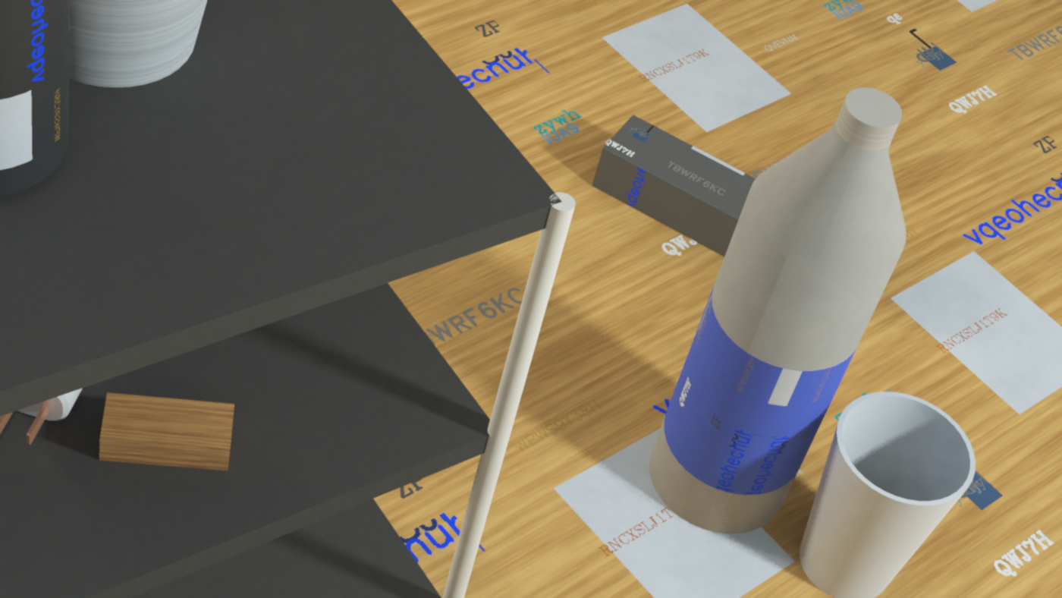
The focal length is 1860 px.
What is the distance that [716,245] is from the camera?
1.301 meters

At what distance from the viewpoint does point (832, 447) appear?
1.064 m

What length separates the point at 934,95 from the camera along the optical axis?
1.475m

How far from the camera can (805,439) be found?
1087 millimetres

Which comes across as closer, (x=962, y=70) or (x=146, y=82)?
(x=146, y=82)

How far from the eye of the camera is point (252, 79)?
0.703 metres

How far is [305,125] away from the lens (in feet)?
2.266

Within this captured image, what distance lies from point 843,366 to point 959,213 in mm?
381

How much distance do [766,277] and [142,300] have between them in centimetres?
45.1

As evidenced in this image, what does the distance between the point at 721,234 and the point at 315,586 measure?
508mm

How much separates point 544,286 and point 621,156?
1.947ft

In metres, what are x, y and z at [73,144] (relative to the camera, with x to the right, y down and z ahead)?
(-0.163, -0.055, 0.662)

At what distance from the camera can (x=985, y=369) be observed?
4.187 feet

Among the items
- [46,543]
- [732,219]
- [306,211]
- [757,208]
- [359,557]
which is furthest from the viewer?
[732,219]

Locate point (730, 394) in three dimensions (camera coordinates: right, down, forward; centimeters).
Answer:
(11.3, 5.4, 105.4)

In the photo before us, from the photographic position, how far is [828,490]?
3.517ft

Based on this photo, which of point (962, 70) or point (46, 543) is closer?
point (46, 543)

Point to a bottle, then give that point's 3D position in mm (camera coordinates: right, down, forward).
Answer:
(783, 322), at (136, 12, 1002)
